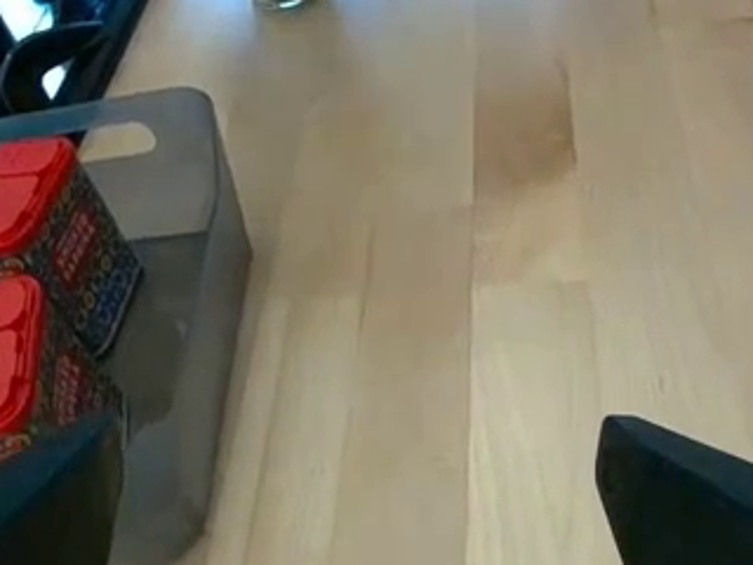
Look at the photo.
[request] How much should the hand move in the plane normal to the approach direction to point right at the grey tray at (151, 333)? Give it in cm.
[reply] Shift 6.9 cm to the left and 7.7 cm down.
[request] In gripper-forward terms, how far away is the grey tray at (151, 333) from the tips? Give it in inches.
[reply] 9.6 in forward.
